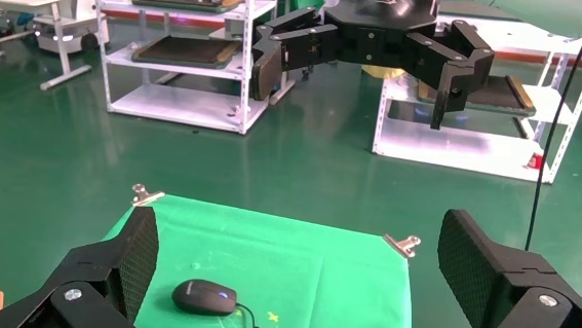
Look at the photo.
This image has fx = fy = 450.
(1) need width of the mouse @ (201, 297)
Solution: about 5.9cm
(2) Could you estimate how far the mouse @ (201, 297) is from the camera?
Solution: about 78.6cm
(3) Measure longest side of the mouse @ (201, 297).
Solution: about 11.3cm
